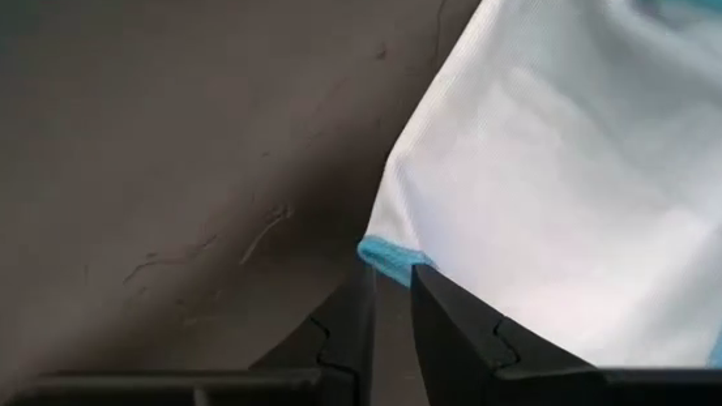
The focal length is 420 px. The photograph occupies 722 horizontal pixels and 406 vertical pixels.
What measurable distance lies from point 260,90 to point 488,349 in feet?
0.472

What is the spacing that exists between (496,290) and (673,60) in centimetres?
13.1

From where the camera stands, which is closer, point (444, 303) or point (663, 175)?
point (444, 303)

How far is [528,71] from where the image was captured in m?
0.185

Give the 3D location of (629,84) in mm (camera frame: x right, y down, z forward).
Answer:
(121, -54, 191)

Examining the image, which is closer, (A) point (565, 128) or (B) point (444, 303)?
(B) point (444, 303)

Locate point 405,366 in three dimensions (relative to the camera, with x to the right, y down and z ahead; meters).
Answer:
(0.020, 0.074, 0.189)

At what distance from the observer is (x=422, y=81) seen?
181 mm

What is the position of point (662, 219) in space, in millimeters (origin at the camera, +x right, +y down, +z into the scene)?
(139, 8, 195)

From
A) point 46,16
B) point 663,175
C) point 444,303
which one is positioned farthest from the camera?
point 663,175

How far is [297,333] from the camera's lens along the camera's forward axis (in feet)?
0.223

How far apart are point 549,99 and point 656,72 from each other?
0.053m

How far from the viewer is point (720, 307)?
0.660 feet

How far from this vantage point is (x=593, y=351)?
0.193 meters

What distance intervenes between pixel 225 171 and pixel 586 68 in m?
0.164

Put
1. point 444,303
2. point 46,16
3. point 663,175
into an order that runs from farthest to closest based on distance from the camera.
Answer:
point 663,175, point 46,16, point 444,303

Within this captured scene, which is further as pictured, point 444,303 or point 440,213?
point 440,213

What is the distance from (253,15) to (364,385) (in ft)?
0.507

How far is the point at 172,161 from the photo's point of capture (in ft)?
0.567

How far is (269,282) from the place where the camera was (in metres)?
0.180

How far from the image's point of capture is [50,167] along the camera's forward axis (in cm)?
16.8

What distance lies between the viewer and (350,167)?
180 mm
